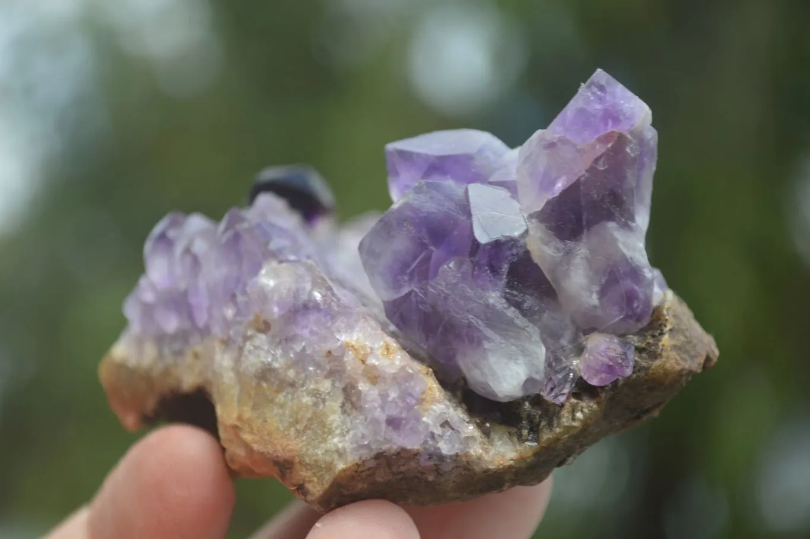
How much length does the tan colored rock have? About 2.8 inches
